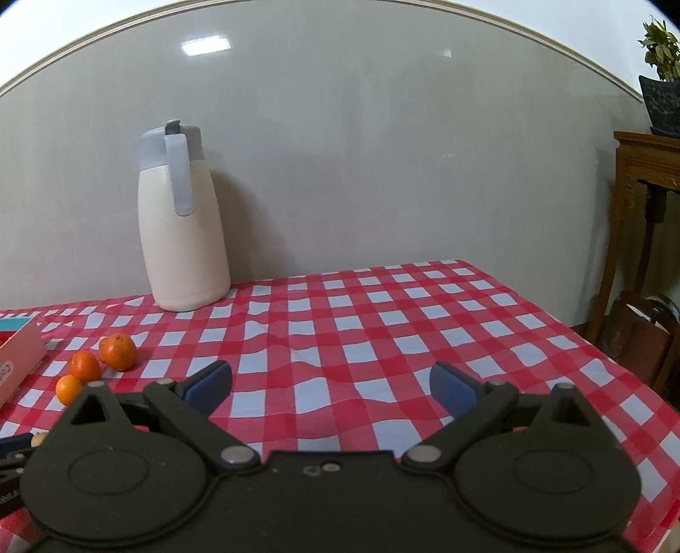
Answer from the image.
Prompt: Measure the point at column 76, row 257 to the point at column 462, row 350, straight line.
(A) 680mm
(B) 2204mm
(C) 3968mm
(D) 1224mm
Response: A

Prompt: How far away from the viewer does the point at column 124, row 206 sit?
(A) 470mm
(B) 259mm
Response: A

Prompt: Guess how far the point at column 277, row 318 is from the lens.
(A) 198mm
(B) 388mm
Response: B

